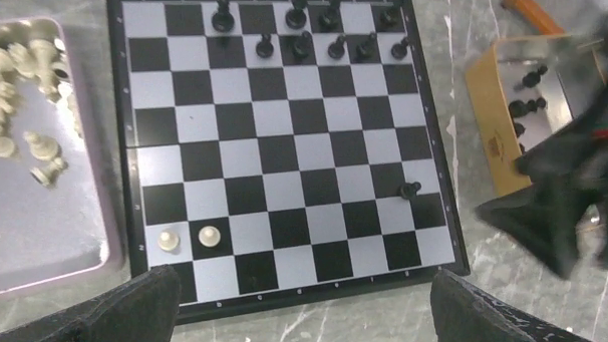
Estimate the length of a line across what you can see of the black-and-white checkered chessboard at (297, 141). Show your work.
True size ≈ 27.8 cm
Endpoints: (123, 157), (439, 129)
Apparent size = √((439 - 123)² + (157 - 129)²) = 317 px
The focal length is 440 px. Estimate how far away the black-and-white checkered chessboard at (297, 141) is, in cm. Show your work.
Depth = focal length × true size / apparent size = 440 × 27.8 / 317 = 38.6 cm
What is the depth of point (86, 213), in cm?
33.9
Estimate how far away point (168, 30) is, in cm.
36.6
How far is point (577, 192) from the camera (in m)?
0.22
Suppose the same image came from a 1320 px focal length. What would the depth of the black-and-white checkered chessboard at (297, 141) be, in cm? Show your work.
Depth = focal length × true size / apparent size = 1320 × 27.8 / 317 = 115.8 cm
